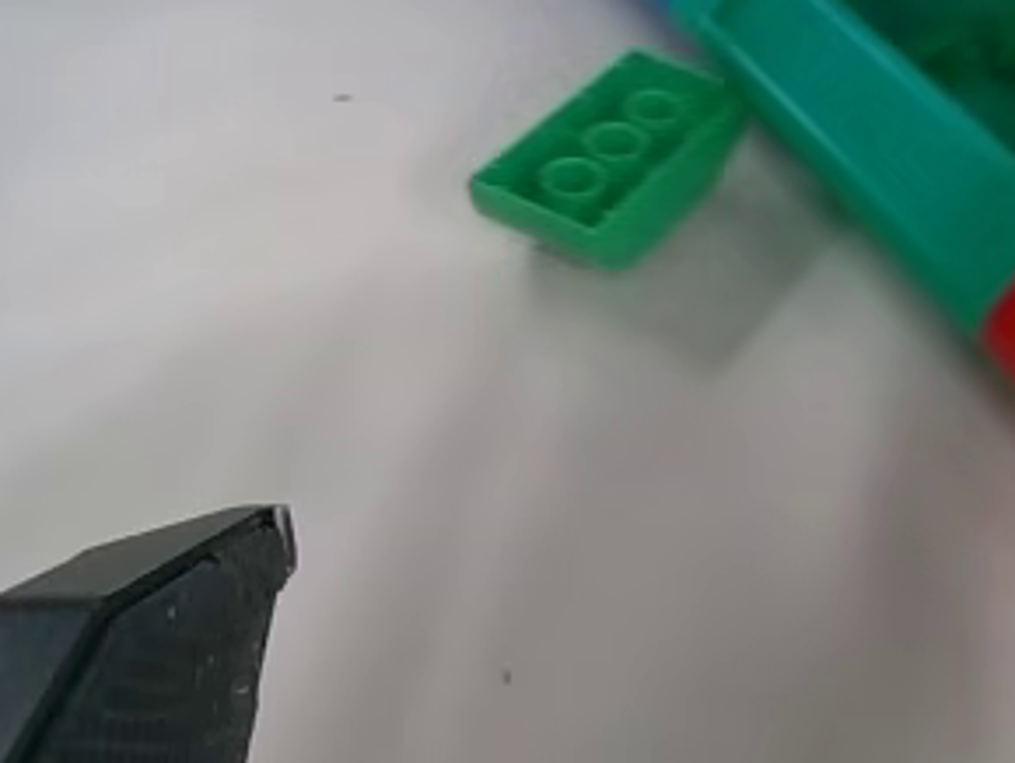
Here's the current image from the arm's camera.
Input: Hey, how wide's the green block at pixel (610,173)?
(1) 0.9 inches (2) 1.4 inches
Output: 2
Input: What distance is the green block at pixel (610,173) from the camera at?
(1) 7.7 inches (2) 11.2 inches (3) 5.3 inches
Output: 2
